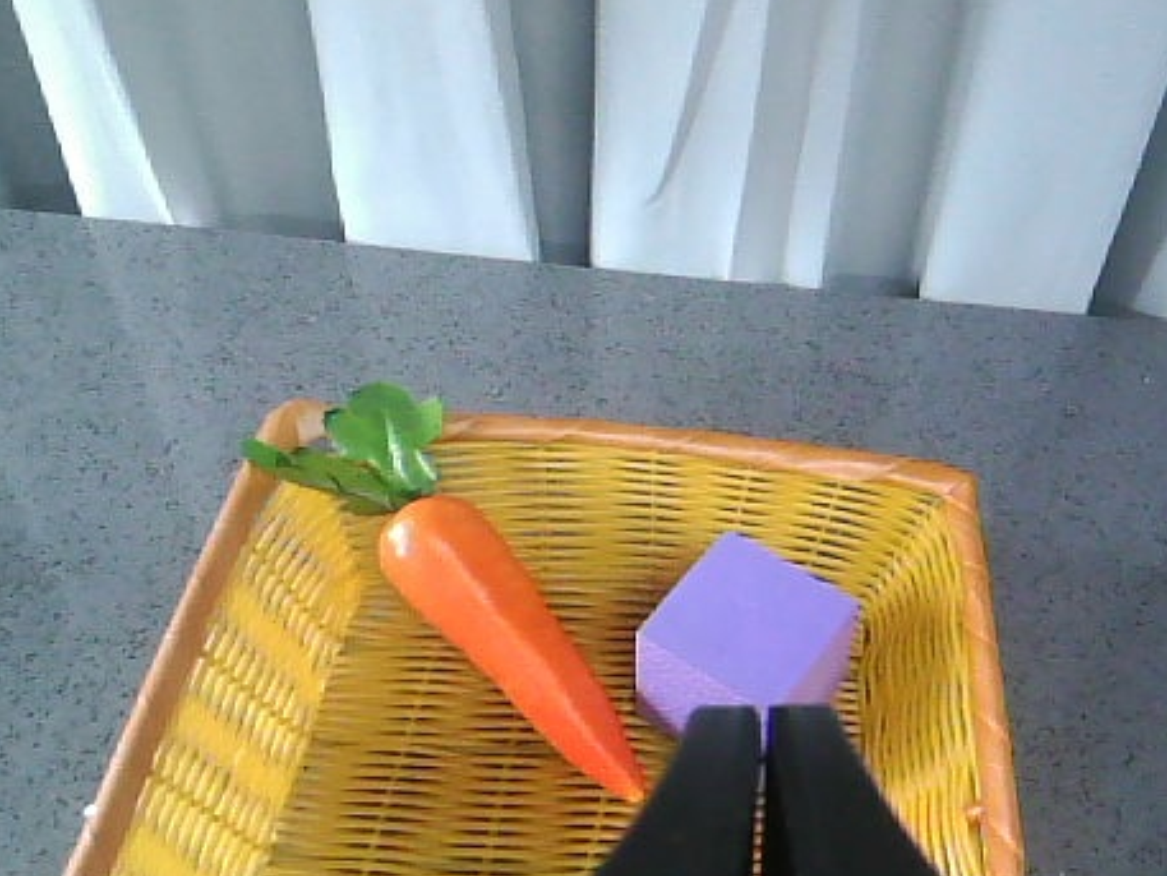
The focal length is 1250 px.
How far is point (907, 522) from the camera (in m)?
0.53
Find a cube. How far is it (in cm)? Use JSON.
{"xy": [749, 629], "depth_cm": 45.6}
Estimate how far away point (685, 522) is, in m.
0.53
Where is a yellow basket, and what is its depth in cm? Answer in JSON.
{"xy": [335, 833], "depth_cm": 45.1}
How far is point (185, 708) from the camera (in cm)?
41.4
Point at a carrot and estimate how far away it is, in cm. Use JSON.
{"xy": [448, 560], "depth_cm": 46.5}
